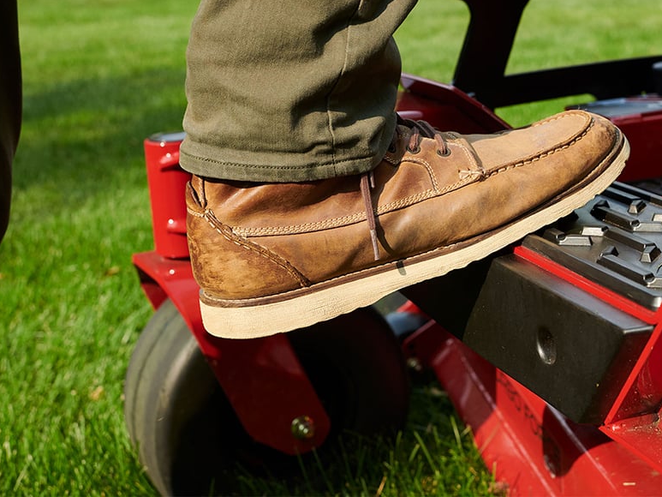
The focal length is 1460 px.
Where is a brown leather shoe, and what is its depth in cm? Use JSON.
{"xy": [385, 220], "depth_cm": 95.0}
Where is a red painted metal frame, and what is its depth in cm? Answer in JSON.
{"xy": [230, 360], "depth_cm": 114.1}
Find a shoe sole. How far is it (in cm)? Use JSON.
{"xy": [395, 271], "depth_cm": 96.3}
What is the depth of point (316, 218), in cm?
93.5
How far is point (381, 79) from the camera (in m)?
0.943
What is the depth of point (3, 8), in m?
1.011
